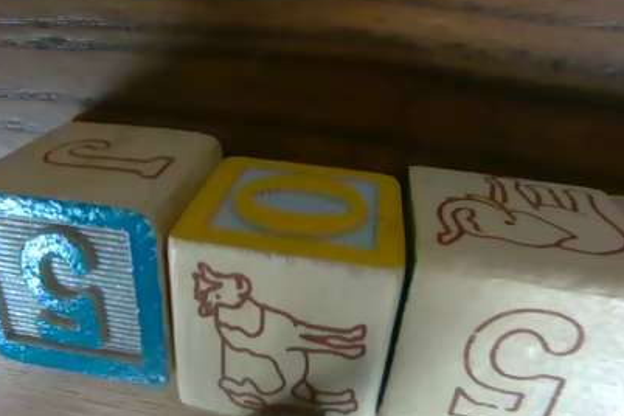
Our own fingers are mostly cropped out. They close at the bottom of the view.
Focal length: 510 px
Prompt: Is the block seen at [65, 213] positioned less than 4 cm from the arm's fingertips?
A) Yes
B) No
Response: B) No

